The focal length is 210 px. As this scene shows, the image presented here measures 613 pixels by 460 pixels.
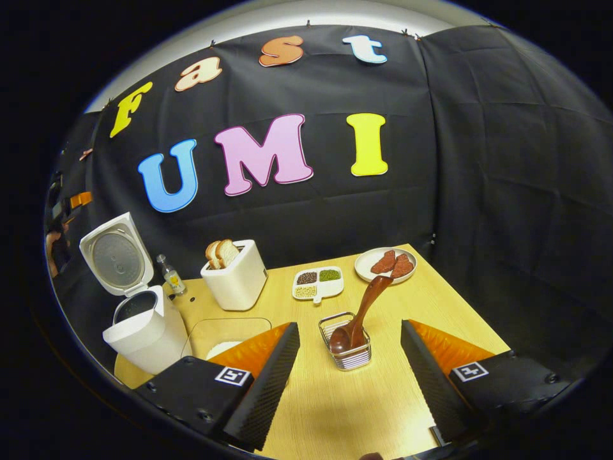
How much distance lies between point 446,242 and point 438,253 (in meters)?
0.09

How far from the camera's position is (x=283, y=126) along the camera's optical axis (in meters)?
0.71

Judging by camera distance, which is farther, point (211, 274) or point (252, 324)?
point (211, 274)

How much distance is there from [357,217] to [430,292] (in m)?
0.48

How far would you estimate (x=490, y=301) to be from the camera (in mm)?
563

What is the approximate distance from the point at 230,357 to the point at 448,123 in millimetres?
1031

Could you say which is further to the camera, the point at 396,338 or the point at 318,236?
the point at 318,236

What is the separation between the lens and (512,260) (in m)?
0.46

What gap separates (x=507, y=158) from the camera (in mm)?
408

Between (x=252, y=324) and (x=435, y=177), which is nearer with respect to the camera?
(x=252, y=324)

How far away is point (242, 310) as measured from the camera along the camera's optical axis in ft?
1.85

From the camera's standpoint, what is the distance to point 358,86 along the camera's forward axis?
64.2cm

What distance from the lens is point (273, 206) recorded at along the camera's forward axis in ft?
2.68

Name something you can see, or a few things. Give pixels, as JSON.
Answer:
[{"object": "table", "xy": [347, 409]}]

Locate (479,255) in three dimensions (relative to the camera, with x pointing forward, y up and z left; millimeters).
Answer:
(624, -119, -715)

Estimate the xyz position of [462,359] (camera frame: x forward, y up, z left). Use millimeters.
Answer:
(59, -75, -73)

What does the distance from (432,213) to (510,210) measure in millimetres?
408

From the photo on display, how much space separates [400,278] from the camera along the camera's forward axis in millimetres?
519
